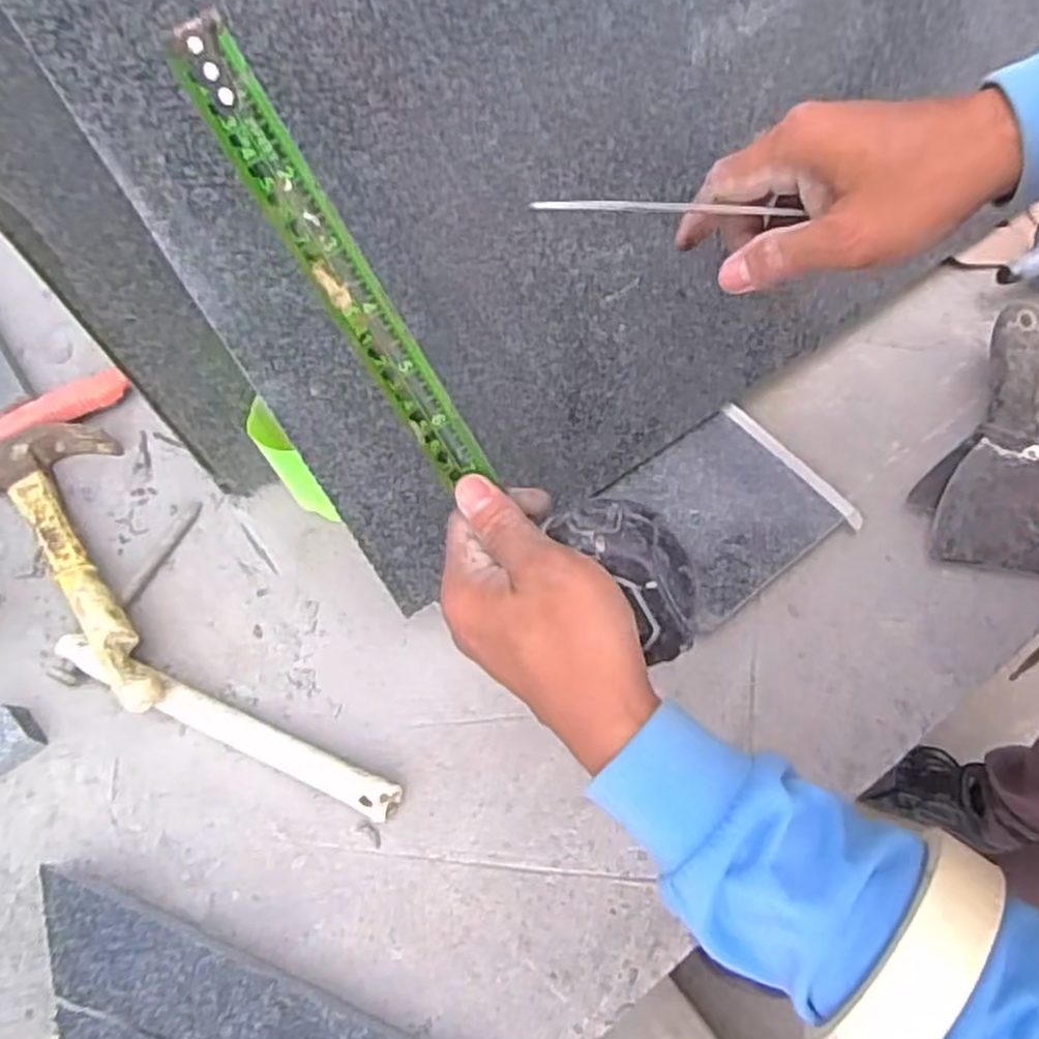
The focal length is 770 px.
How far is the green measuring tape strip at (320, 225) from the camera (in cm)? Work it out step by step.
Opposite edges: (183, 22), (459, 481)
Actual size ≈ 20.1 cm
Apparent size = √((459 - 183)² + (481 - 22)²) = 536 px
Depth = focal length · actual size / apparent size = 770 · 20.1 / 536 = 28.9 cm
